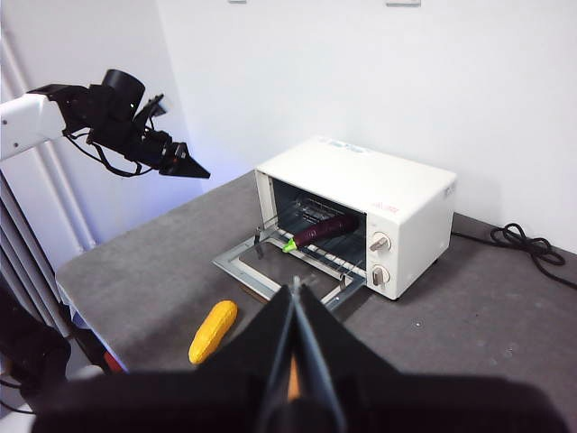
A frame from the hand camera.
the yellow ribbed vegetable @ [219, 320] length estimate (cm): 12.8
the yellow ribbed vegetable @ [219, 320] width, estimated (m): 0.043
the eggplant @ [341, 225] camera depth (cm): 82.0
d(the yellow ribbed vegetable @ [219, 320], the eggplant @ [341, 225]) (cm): 29.9
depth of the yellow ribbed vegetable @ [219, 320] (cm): 73.4
